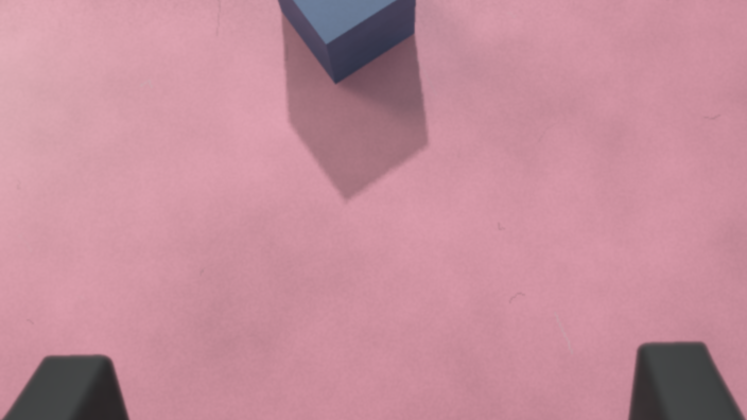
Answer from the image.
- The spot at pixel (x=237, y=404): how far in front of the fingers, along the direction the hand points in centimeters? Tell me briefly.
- Approx. 7.4 centimetres.
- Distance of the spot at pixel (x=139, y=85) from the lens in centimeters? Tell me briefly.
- Roughly 22.4 centimetres from the viewpoint.
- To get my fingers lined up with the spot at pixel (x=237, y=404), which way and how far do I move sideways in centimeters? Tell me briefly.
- Just about 4.6 centimetres to the left.
